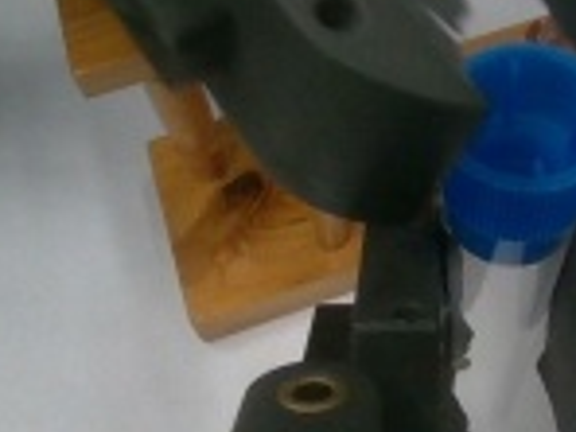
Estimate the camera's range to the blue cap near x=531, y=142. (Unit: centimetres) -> 6.5 cm.
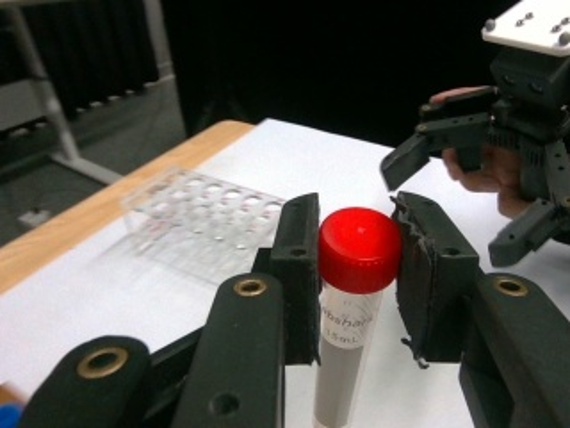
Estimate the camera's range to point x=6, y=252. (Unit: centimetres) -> 47.5 cm.
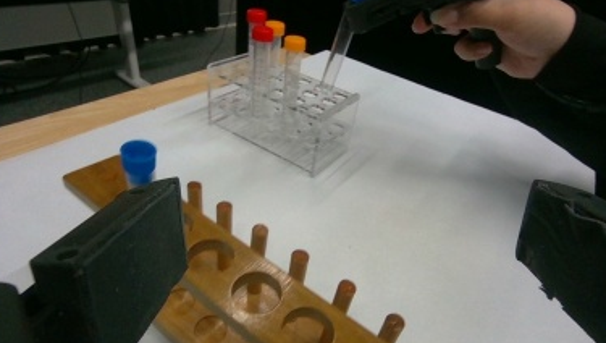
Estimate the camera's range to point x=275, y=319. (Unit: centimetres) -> 15.1 cm.
